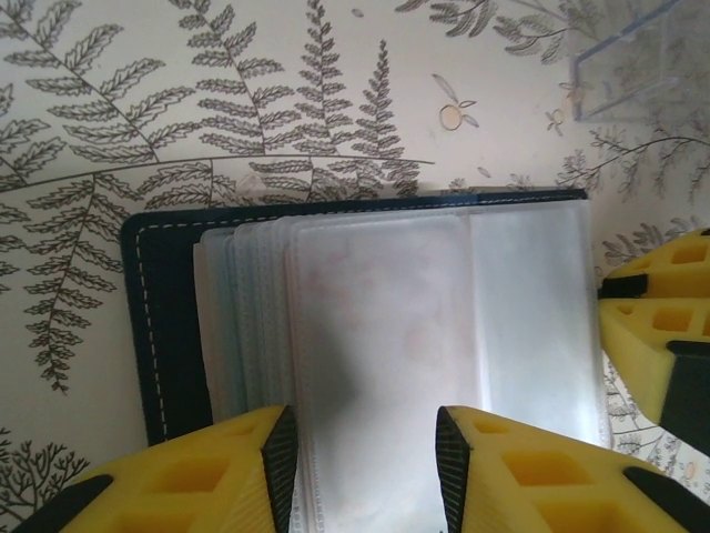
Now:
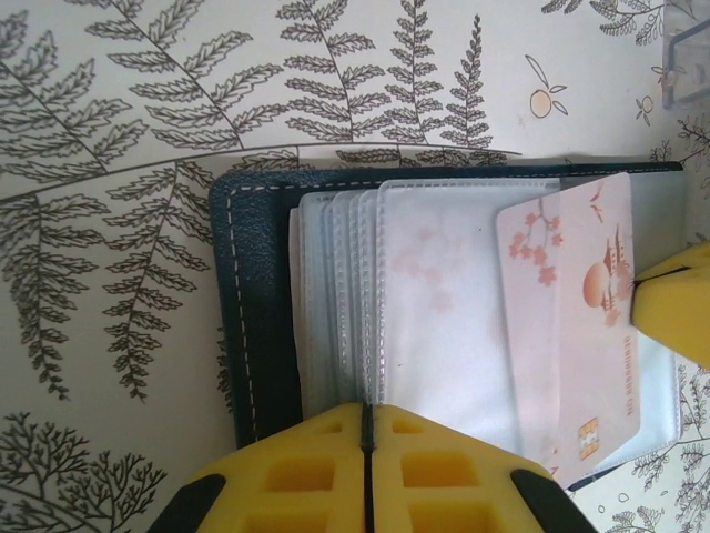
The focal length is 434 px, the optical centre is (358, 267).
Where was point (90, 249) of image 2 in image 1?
[11, 253]
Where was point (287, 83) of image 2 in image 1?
[200, 103]
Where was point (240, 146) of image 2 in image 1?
[155, 159]
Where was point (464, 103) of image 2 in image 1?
[374, 118]
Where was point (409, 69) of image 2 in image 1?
[318, 88]
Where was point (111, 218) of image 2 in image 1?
[31, 225]
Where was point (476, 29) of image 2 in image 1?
[382, 52]
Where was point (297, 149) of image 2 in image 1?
[211, 161]
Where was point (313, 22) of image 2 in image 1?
[223, 49]
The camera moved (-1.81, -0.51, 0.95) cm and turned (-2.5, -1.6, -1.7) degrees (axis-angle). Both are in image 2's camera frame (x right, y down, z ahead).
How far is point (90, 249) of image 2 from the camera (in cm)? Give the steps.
In image 1: (11, 253)
Lens distortion: small
Corrected for the turn = (11, 253) rotated by (2.5, 1.6, 1.7) degrees = (30, 225)
Shift in x = 30 - 90 = -60 px
Pixels from centre = 30 - 358 = -328 px
Depth = (focal length * move right - pixels from centre * move ahead) / shift = (434 * (-1.81) - (-328) * 0.95) / (-60) = (-785.54 - (-311.6)) / (-60) = -473.94 / (-60) = 7.9 cm
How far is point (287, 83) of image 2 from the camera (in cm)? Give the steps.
In image 1: (200, 103)
Lens distortion: small
Corrected for the turn = (200, 103) rotated by (2.5, 1.6, 1.7) degrees = (216, 78)
Shift in x = 216 - 287 = -71 px
Pixels from centre = 216 - 358 = -142 px
Depth = (focal length * move right - pixels from centre * move ahead) / shift = (434 * (-1.81) - (-142) * 0.95) / (-71) = (-785.54 - (-134.9)) / (-71) = -650.64 / (-71) = 9.2 cm
